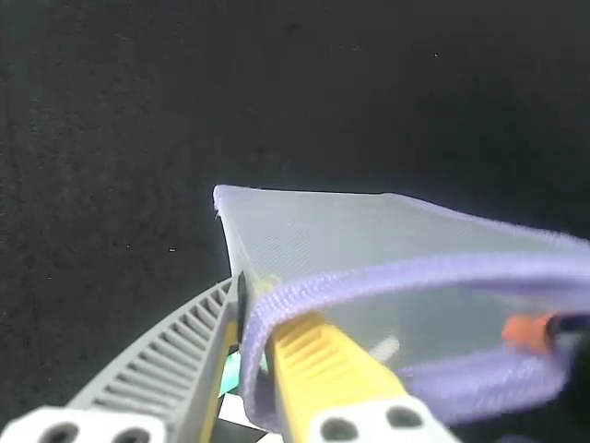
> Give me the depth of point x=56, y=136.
The depth is 12.5 in.
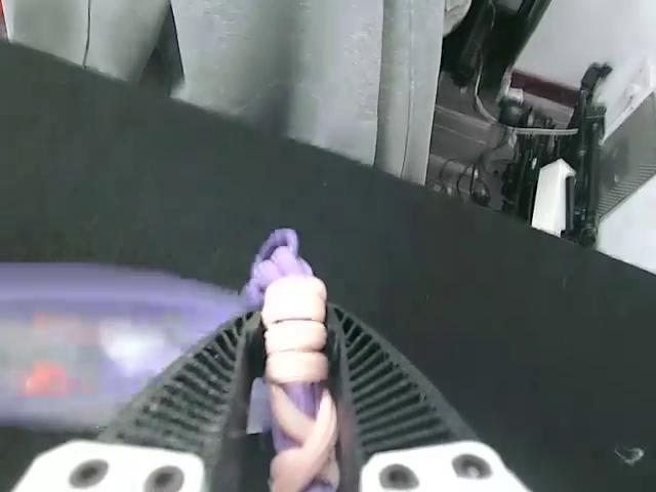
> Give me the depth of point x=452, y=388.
The depth is 13.8 in.
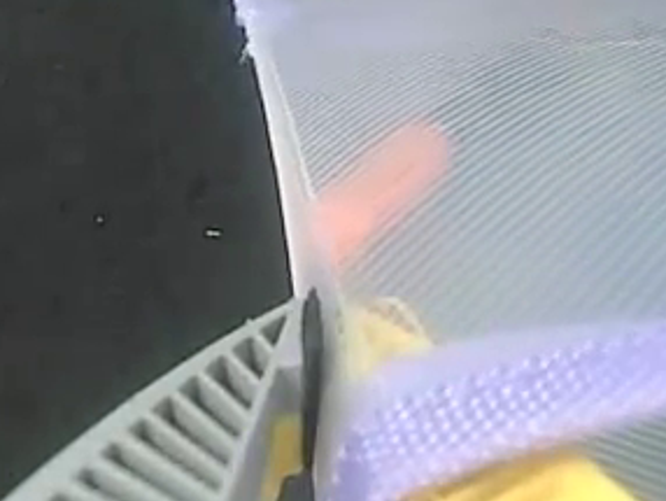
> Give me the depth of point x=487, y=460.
The depth is 3.9 in.
